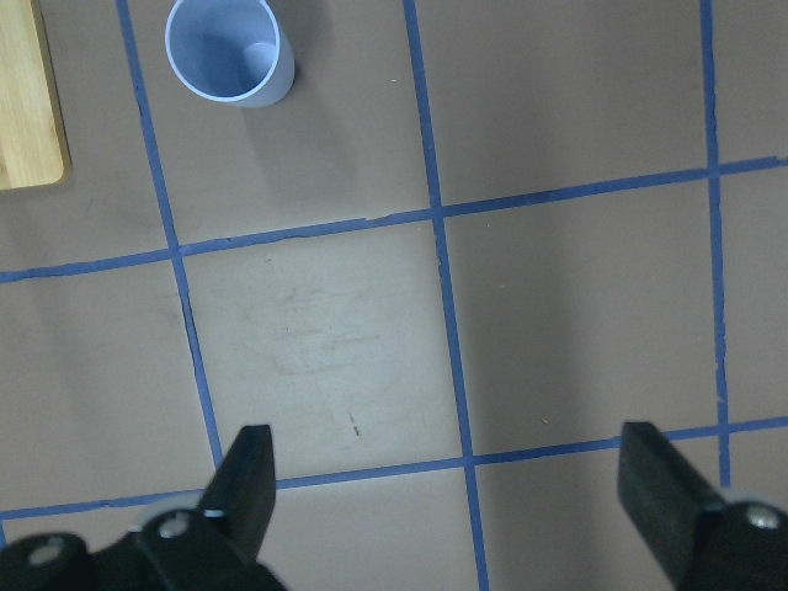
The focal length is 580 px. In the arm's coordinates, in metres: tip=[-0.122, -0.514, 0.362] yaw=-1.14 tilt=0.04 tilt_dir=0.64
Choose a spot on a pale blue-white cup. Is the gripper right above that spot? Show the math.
Pale blue-white cup: pixel (228, 46)
Spot straight below the gripper: (430, 271)
Error right in the picture ~ -0.162 m
Error up in the picture ~ 0.190 m
Picture right, in the arm's axes = (cos(yaw), sin(yaw)) = (cos(-1.14), sin(-1.14)) = (0.418, -0.909)
Picture up, in the arm's axes = (-sin(yaw), cos(yaw)) = (0.909, 0.418)
Move = error right * picture right + error up * picture up = -0.162 * (0.418, -0.909) + 0.190 * (0.909, 0.418) = (0.105, 0.227) m
Target = tip + move = (-0.122, -0.514) + (0.105, 0.227) = (-0.017, -0.287) m
Length of the move = sqrt(0.105**2 + 0.227**2) = 0.250 m
Lined up (within 0.02 m)? 0.250 >= 0.02, so no
